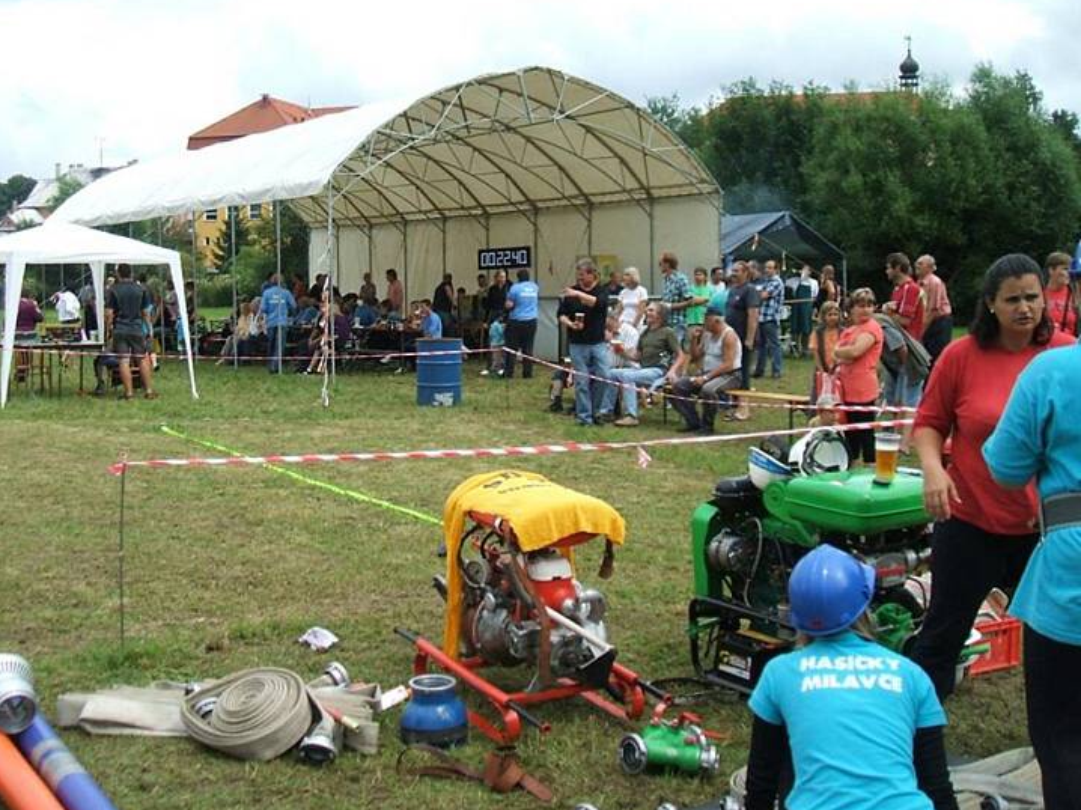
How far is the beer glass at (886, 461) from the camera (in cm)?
508.6
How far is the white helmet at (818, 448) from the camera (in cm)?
558.6
